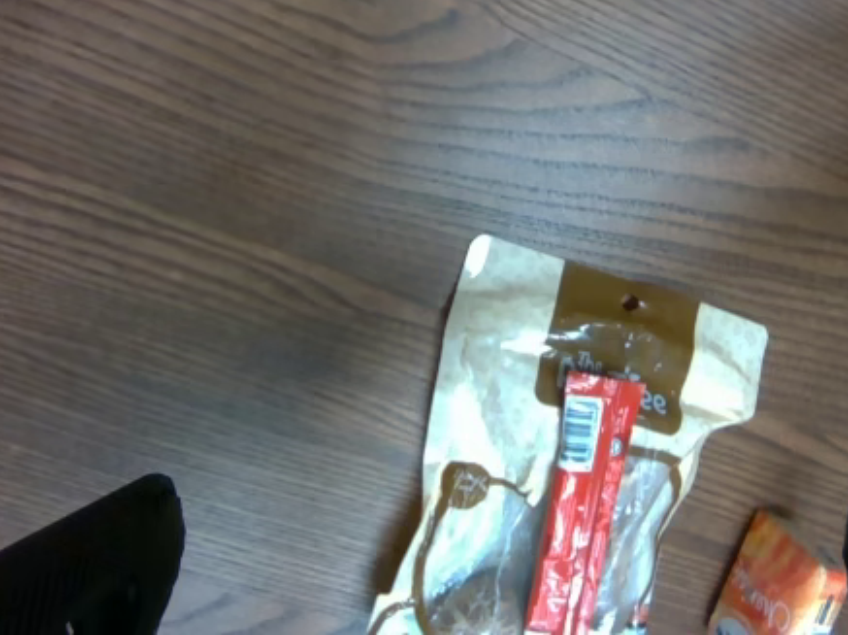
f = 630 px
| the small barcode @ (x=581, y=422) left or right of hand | Right. |
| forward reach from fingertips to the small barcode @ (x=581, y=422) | 6 inches. |
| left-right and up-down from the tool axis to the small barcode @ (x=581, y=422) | Right by 1 inch, then down by 4 inches. |
